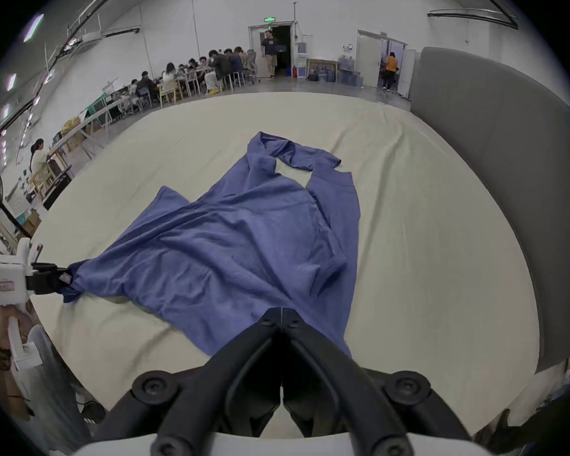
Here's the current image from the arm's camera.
What's farther from the viewpoint: the surface at (123, 177) or the surface at (443, 250)? Return JSON.
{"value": "surface at (123, 177)"}

What's farther from the viewpoint: the surface at (361, 184) or the surface at (364, 359)? Return JSON.
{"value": "surface at (361, 184)"}

What's farther from the viewpoint: the surface at (236, 257) or the surface at (180, 192)? Return JSON.
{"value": "surface at (180, 192)"}

What's the as-the-crow-flies distance from the surface at (443, 250) to the surface at (364, 359) in cm? No need to be exact. Return JSON.
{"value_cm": 24}

The surface at (193, 357) is how far from the camera in cm? No need to be exact. Return JSON.
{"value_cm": 17}

Straight-line distance, the surface at (123, 177) to the surface at (180, 192) in cm? No need to be exact. Return JSON.
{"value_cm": 32}

